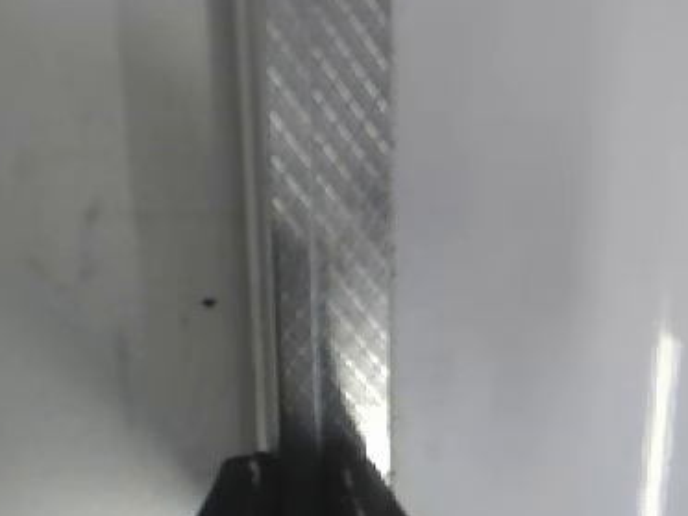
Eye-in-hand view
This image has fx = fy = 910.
Question: Does pixel (337,300) lie beyond 0.06 m of the camera?
Answer: yep

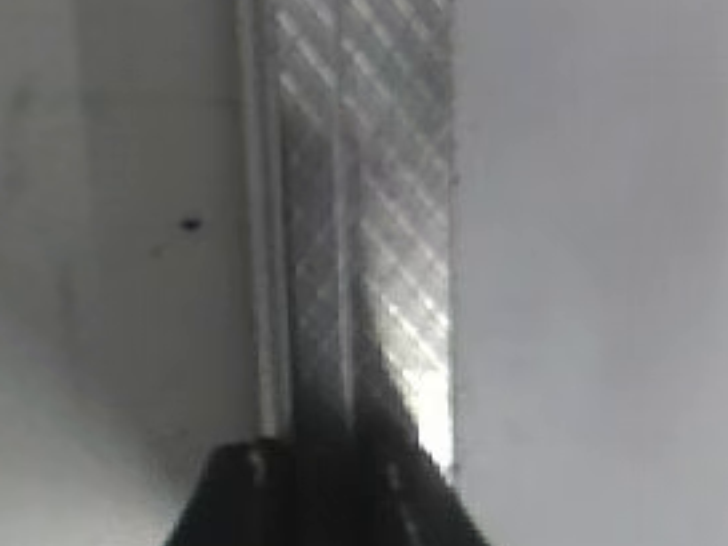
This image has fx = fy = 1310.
Question: Does pixel (657,414) lie beyond 0.2 m of the camera?
Answer: nope

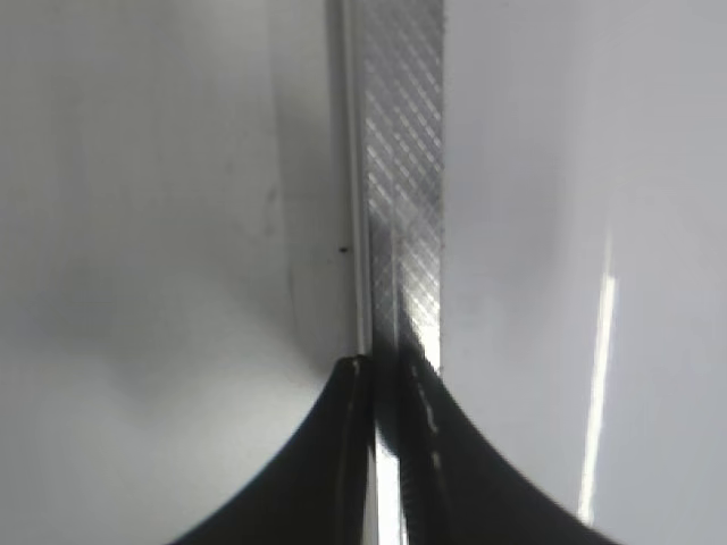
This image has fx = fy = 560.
Question: Does pixel (550,135) lie beyond 0.14 m of the camera?
Answer: nope

